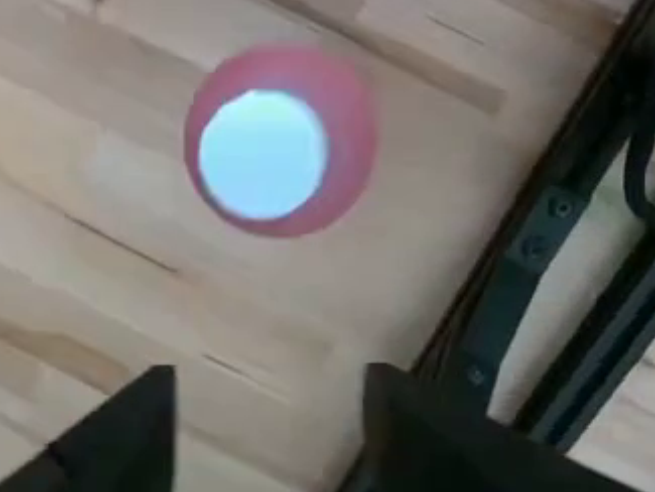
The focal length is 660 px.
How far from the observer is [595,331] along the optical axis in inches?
11.78

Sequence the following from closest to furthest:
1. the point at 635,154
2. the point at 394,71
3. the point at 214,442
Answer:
the point at 635,154, the point at 394,71, the point at 214,442

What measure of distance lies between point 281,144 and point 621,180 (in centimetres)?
19.9

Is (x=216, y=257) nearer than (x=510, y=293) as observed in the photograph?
No

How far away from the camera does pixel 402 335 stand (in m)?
0.32

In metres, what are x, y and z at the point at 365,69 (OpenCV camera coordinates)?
(0.015, -0.075, 0.293)

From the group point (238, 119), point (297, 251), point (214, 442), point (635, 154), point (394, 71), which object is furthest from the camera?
point (214, 442)

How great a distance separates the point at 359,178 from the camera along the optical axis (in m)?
0.17

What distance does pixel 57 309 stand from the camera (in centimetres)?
33.0

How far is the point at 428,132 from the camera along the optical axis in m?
0.30

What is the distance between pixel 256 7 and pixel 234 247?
0.355 ft

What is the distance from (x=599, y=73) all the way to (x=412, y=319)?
0.13 m

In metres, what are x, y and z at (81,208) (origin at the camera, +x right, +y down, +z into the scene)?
(-0.123, -0.019, 0.315)

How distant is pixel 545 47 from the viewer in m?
0.29

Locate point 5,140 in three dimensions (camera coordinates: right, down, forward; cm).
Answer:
(-16.0, -5.3, 30.8)

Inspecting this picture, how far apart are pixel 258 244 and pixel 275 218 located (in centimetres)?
17.1

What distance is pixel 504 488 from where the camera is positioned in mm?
69

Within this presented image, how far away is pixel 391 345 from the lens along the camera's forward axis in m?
0.32

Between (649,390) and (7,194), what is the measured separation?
319 mm

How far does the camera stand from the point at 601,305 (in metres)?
0.30

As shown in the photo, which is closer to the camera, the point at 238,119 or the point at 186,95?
the point at 238,119

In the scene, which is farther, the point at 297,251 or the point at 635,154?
the point at 297,251

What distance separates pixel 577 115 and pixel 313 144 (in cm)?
17.2
